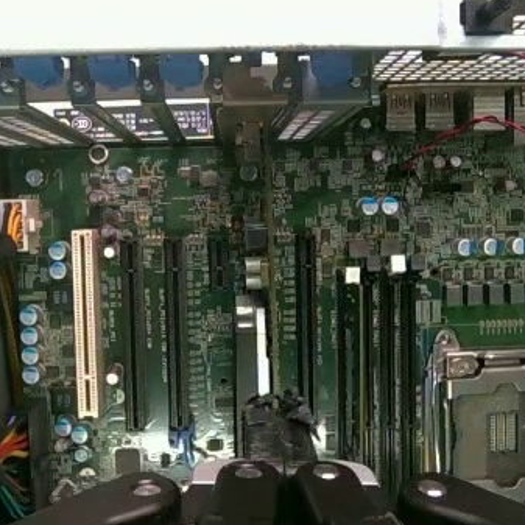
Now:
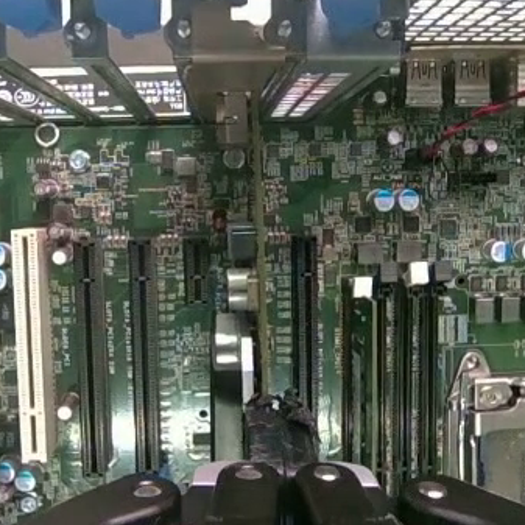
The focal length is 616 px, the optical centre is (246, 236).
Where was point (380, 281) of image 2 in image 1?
[367, 270]
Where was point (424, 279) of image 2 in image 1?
[402, 269]
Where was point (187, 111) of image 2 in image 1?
[211, 135]
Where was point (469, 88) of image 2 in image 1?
[437, 115]
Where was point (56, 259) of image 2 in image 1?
[107, 253]
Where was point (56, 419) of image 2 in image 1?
[105, 384]
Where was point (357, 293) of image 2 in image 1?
[348, 280]
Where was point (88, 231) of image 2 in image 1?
[130, 231]
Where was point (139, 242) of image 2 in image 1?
[172, 240]
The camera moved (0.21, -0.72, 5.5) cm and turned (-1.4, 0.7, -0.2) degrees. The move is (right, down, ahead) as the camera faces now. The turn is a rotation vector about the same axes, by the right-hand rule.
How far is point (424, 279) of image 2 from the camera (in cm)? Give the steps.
Match in image 1: (402, 269)
Lens distortion: small
With the camera's turn undone = (402, 269) rotated by (1.4, -0.7, 0.2) degrees = (394, 254)
Shift in x = 394 − 424 = -30 px
Pixels from centre = 394 − 246 = 148 px
Depth = (focal length × move right − pixels from centre × move ahead) ÷ shift = (616 × 0.21 − 148 × 5.5) ÷ (-30) = (129.36 − 814) ÷ (-30) = -684.64 ÷ (-30) = 22.8 cm
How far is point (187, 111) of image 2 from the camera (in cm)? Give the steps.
Match in image 1: (211, 135)
Lens distortion: small
With the camera's turn undone = (211, 135) rotated by (1.4, -0.7, 0.2) degrees = (204, 119)
Shift in x = 204 − 187 = 17 px
Pixels from centre = 204 − 246 = -42 px
Depth = (focal length × move right − pixels from centre × move ahead) ÷ shift = (616 × 0.21 − (-42) × 5.5) ÷ 17 = (129.36 − (-231)) ÷ 17 = 360.36 ÷ 17 = 21.2 cm
